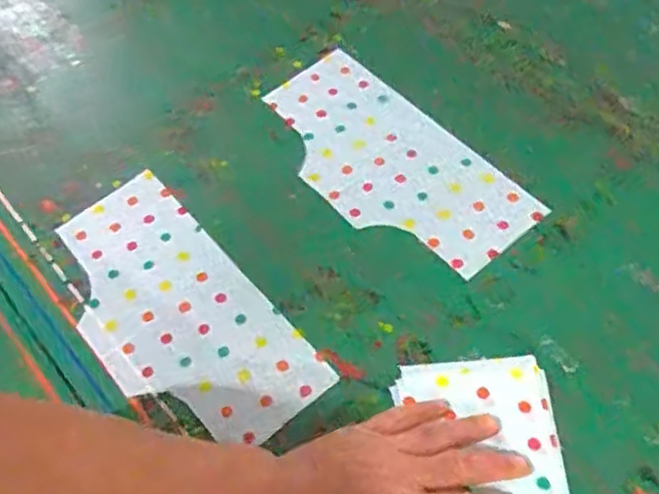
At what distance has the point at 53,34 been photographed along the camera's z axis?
34.36 inches

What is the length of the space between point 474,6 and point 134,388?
0.58 m

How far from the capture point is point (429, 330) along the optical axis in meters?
0.60

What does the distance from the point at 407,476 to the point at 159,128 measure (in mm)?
444

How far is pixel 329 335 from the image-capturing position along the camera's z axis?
60.9cm

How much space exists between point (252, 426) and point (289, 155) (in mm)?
274

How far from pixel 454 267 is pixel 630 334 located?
150 millimetres

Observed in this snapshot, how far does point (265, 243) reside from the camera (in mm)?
668

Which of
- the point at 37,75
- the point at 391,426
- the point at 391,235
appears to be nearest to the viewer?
the point at 391,426

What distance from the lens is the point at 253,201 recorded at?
0.69 meters

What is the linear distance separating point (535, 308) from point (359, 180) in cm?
20.3

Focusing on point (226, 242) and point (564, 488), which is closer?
point (564, 488)

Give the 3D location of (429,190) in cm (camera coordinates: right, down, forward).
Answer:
(9.2, -5.2, 68.1)

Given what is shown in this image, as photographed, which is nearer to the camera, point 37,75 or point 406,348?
point 406,348

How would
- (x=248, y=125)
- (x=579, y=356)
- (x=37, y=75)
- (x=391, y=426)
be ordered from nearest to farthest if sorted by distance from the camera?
(x=391, y=426) → (x=579, y=356) → (x=248, y=125) → (x=37, y=75)

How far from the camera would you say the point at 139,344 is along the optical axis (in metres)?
0.62

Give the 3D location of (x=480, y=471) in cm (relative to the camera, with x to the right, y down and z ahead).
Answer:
(10.5, 15.7, 51.6)

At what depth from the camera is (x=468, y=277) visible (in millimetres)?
632

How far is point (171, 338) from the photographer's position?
0.62 m

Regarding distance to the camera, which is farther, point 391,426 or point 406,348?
point 406,348

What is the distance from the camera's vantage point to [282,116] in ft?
2.44

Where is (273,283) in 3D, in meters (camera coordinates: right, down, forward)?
(-0.049, 0.032, 0.643)

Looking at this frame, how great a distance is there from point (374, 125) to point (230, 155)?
14.6 cm
